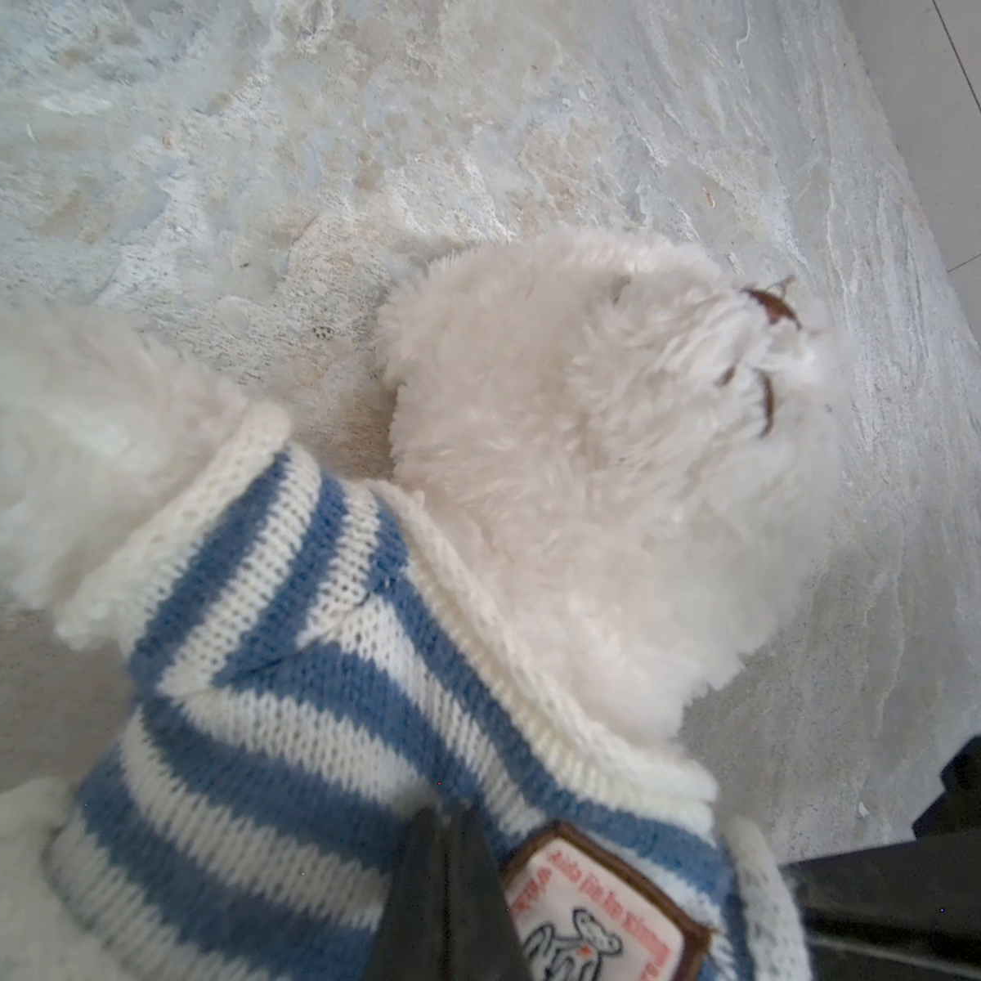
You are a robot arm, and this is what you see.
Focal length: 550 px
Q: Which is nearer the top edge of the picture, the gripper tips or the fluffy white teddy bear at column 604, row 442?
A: the fluffy white teddy bear at column 604, row 442
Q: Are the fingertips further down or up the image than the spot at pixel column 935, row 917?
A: up
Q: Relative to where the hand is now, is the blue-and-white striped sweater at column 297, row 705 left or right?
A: left
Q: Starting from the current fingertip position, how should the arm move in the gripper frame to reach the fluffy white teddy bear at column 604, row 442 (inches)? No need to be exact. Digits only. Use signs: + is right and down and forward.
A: [+1, -2, +2]
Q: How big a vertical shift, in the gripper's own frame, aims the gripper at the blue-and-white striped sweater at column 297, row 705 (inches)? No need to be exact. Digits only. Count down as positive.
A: -1
